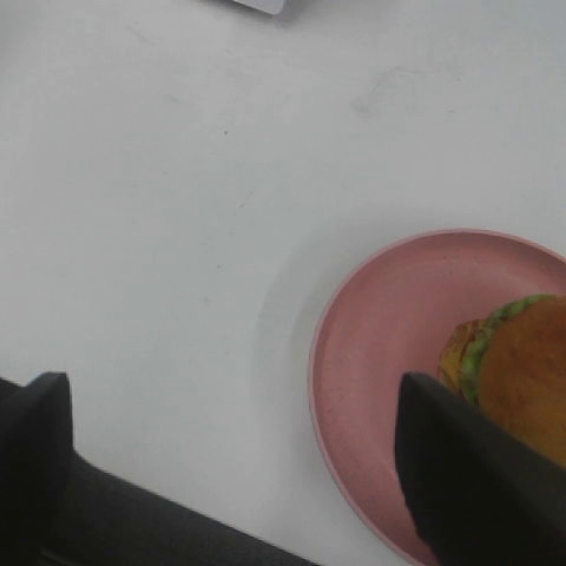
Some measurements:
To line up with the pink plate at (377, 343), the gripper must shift right.
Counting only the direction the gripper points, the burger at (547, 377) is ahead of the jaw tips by 12.9 centimeters.
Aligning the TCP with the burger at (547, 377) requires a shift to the right.
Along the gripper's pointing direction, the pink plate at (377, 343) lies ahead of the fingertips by 21.5 centimeters.
